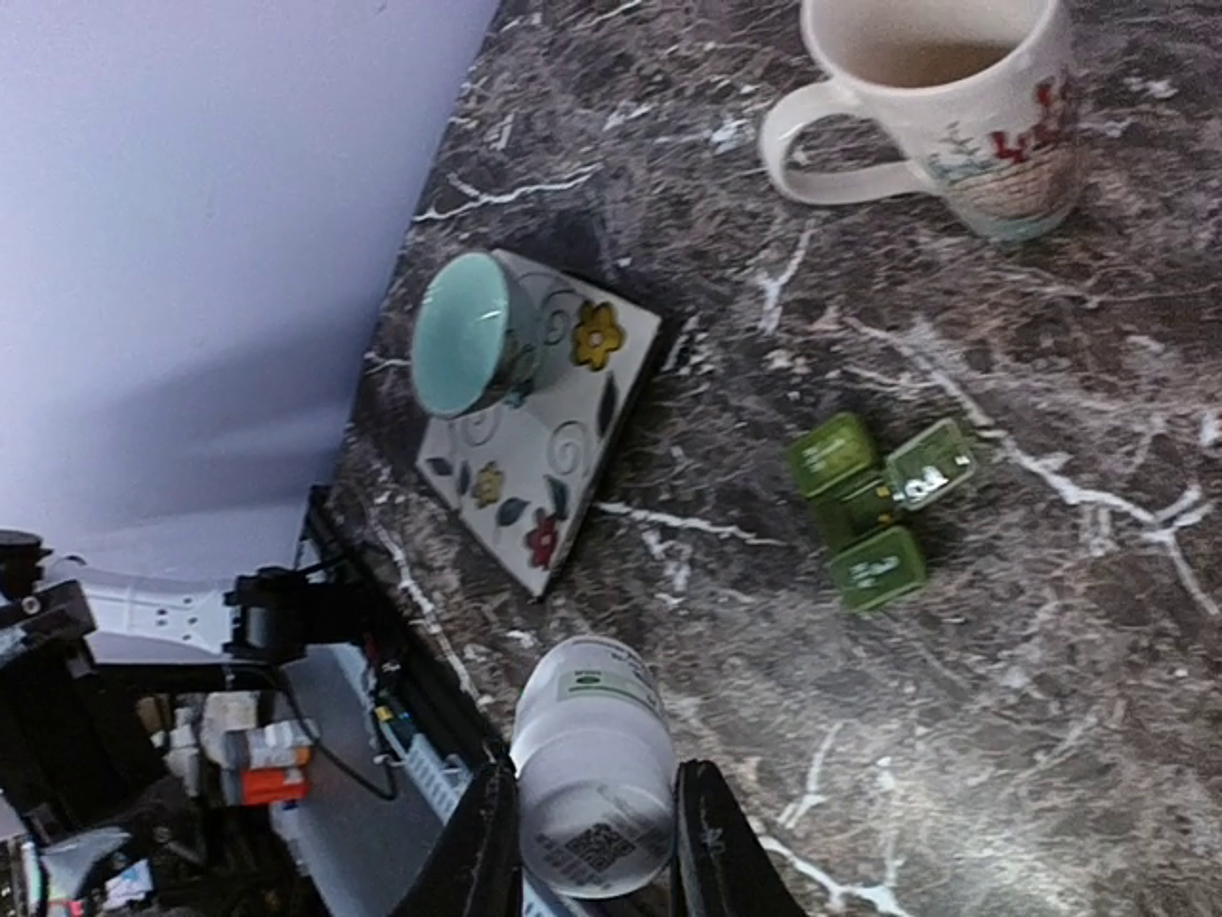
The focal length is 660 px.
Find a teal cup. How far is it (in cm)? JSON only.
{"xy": [464, 335], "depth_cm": 46.2}
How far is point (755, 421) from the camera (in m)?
0.349
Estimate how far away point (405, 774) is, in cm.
56.1
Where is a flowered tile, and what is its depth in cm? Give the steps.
Location: (545, 411)
Edges: (479, 542), (583, 281)
Size in pixels = √((583 - 479)² + (542 - 281)²) = 281 px
Real size ≈ 20.5 cm
Distance from the camera = focal length × real size / size in pixels = 660 × 20.5 / 281 = 48.1 cm
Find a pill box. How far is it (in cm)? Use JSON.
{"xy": [879, 507], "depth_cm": 28.8}
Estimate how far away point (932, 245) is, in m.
0.283
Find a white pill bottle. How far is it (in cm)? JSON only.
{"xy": [596, 765], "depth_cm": 8.9}
